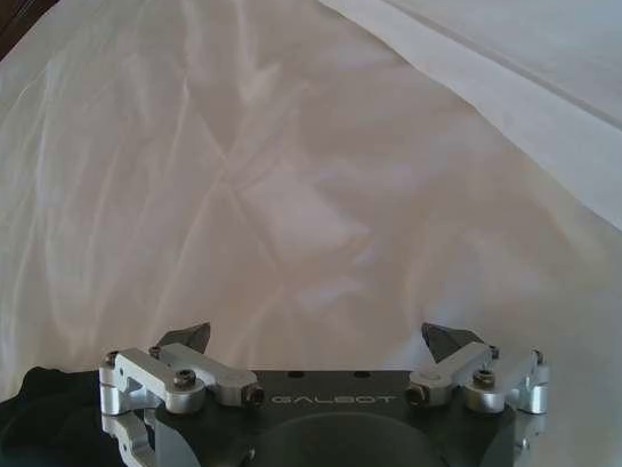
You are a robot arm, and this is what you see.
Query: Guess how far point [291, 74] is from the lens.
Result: It's 36.4 centimetres away.
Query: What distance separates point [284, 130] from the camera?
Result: The camera is 34.3 centimetres from point [284, 130].
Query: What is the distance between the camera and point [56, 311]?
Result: The camera is 43.7 centimetres from point [56, 311].
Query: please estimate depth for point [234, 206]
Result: Approximately 34.7 centimetres.
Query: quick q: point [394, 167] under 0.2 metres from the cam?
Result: no
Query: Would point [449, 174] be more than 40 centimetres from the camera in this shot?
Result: no
